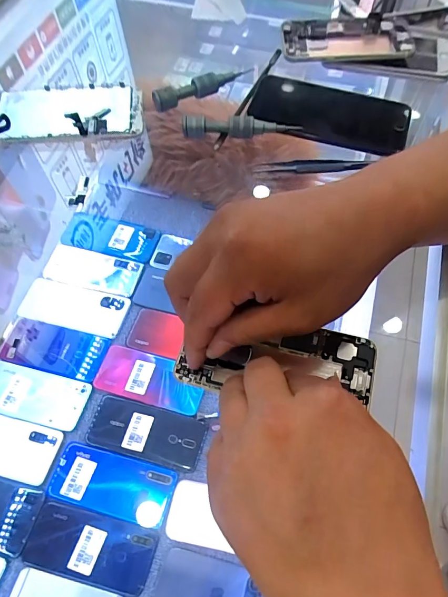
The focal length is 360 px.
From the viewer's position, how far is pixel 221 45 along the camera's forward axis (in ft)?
3.28

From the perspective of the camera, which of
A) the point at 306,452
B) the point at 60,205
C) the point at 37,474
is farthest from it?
the point at 60,205

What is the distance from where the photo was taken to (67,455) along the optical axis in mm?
479

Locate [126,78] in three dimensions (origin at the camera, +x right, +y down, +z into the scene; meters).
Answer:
(-0.463, -1.036, 2.065)

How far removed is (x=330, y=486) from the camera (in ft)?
0.43

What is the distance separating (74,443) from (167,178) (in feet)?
1.48

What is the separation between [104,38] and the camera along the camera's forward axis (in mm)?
1998

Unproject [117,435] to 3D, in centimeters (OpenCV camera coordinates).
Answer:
(-14.8, 19.4, 49.0)

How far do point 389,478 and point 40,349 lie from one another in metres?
0.55

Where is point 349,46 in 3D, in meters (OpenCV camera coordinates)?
(0.139, -0.264, 0.445)

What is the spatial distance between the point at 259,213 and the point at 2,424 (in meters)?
0.50

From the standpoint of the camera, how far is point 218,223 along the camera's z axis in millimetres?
207

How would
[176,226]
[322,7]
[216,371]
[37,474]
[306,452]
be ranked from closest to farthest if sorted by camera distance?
[306,452]
[216,371]
[37,474]
[322,7]
[176,226]

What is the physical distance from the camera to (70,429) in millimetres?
501

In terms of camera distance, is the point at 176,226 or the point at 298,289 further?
the point at 176,226

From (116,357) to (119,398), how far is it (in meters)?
0.07

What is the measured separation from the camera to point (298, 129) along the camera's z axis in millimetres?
379

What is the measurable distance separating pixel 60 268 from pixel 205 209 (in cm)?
26.9

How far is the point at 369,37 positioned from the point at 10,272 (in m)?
1.75

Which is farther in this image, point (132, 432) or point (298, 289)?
point (132, 432)

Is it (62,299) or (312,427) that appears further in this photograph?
(62,299)

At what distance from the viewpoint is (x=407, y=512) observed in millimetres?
126

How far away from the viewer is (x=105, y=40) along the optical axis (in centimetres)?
200.7
